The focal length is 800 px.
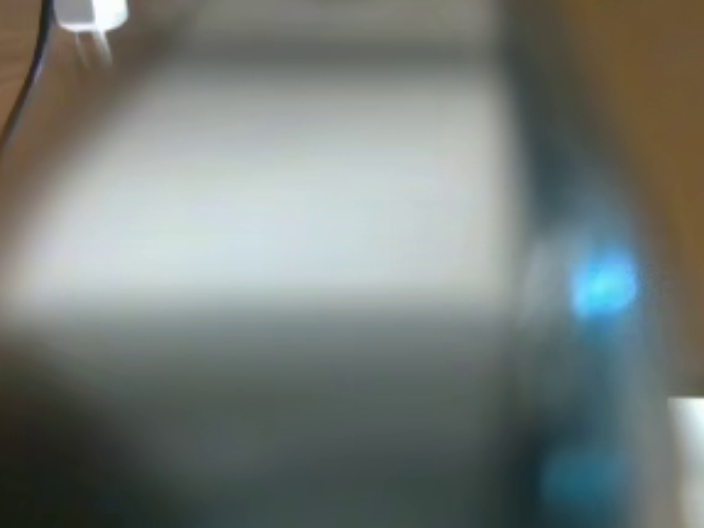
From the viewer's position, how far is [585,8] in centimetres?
84.6

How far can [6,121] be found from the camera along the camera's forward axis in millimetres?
439

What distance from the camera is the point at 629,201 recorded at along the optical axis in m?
0.898

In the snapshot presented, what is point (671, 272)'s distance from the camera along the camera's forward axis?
912mm

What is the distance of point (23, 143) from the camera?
45.3 cm

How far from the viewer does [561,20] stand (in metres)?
0.853

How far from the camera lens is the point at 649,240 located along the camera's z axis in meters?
0.906

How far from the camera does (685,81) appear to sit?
2.790 feet
